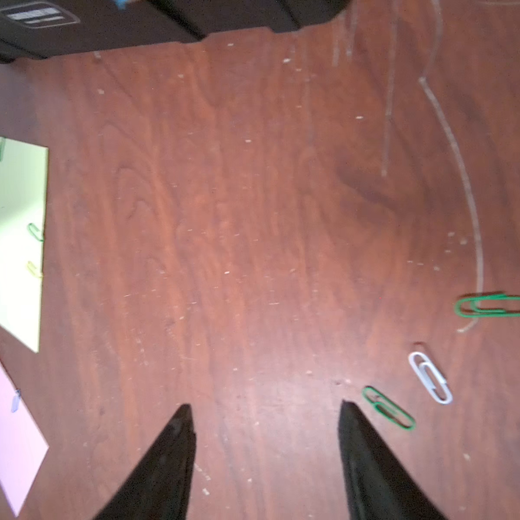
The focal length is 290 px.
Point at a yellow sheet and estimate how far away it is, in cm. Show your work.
Position in the image: (11, 181)
Opposite edges: (11, 140), (11, 333)
Size in the image = 333 - 140 = 193 px
True size ~ 20.3 cm
Depth = focal length * true size / size in the image = 290 * 20.3 / 193 = 30.5 cm
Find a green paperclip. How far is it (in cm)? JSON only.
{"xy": [384, 405], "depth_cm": 15.5}
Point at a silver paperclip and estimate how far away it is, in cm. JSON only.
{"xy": [418, 367], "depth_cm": 14.7}
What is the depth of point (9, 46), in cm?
23.9
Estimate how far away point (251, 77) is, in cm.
17.4
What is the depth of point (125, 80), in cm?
22.2
